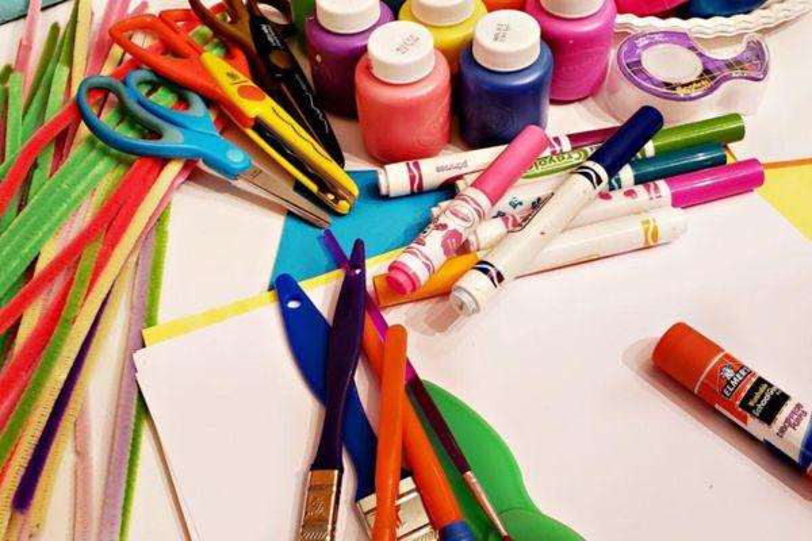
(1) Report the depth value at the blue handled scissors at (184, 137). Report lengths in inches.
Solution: About 19.9 in
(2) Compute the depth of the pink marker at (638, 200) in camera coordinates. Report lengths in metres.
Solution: About 0.488 m
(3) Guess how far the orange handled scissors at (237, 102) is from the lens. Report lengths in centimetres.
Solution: About 51.5 cm
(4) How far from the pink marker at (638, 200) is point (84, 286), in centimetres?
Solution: About 24.3 cm
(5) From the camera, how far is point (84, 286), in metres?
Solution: About 0.468 m
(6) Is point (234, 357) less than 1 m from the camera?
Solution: Yes
